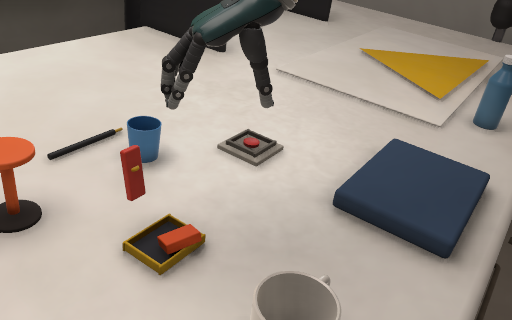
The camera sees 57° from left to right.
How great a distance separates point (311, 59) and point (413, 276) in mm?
920

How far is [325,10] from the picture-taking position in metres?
1.93

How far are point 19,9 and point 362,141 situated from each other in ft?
8.96

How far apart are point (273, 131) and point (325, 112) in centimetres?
18.7

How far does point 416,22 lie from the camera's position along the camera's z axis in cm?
214.8

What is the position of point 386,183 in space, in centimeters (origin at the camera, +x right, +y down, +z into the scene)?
(22.7, 4.1, 81.8)

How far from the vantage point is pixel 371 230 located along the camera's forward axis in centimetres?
75.5

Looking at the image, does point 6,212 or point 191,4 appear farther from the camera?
point 191,4

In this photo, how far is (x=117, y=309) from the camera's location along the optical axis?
56.0cm

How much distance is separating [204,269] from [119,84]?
650 millimetres

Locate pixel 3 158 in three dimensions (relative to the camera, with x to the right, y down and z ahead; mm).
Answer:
(-324, -2, 604)

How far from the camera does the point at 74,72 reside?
1.16 meters

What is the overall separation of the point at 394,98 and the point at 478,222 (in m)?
0.52

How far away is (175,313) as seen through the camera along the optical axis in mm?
565

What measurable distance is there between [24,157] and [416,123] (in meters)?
0.88

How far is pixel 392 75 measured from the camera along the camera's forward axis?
4.659 feet

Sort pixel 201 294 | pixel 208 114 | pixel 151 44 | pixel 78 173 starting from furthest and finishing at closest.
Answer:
pixel 151 44 → pixel 208 114 → pixel 78 173 → pixel 201 294

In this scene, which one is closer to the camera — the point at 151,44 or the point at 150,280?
the point at 150,280

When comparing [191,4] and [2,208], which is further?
[191,4]

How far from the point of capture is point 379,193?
787 mm

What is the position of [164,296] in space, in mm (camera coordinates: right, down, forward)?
(-114, 170, 586)

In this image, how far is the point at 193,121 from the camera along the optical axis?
1.01m

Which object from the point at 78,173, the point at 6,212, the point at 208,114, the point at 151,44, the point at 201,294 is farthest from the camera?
the point at 151,44
